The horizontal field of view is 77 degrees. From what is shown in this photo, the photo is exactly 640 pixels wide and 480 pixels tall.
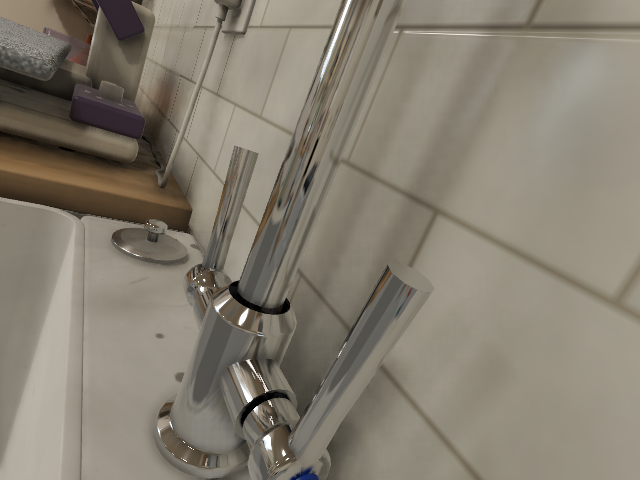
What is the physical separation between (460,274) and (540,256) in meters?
0.031

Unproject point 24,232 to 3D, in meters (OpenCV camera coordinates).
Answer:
(-0.273, -0.007, 0.371)

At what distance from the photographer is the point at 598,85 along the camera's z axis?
12.8cm

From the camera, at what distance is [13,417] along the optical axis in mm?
411

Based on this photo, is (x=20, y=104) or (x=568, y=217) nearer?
(x=568, y=217)

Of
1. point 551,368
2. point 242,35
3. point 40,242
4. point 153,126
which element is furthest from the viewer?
point 153,126

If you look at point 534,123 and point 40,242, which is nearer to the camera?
point 534,123

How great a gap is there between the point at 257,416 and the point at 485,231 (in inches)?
4.38

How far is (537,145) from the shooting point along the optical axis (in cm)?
14.1

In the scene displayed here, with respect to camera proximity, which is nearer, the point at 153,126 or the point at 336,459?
the point at 336,459

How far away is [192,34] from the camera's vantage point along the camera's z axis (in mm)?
631

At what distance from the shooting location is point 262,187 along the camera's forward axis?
1.054 ft

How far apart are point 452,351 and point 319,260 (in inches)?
4.06

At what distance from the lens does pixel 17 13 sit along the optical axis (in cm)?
124.3

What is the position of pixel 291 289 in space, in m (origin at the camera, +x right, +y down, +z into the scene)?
(-0.018, 0.032, 0.258)

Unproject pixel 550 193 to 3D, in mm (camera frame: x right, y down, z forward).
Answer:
(77, -16, 134)

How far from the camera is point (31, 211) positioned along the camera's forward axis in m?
0.367

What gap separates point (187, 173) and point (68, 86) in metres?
0.227

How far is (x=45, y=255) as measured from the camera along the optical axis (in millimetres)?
383

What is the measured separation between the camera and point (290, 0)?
1.115ft

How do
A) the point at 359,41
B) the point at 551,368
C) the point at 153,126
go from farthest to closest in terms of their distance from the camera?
the point at 153,126 → the point at 359,41 → the point at 551,368

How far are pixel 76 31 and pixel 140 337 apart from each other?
4.855ft

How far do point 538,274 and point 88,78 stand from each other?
0.642 metres
